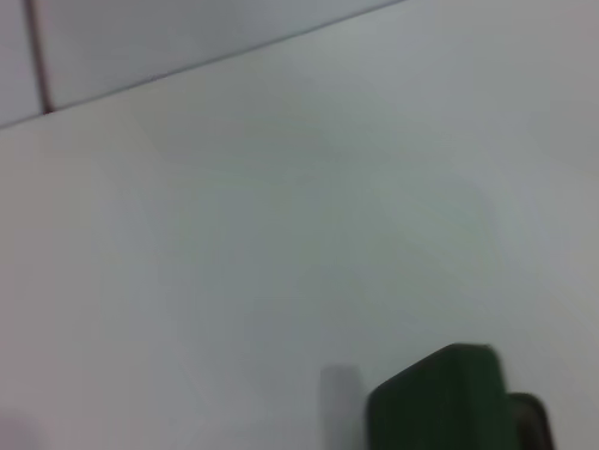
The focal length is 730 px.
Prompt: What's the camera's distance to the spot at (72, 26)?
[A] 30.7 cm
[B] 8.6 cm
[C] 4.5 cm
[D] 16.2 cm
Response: A

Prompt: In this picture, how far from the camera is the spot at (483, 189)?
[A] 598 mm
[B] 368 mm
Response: B

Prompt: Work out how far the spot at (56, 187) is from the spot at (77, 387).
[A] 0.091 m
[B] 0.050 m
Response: A

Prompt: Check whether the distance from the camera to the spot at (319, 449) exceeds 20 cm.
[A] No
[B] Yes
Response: B

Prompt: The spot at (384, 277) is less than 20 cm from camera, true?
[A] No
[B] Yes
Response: A

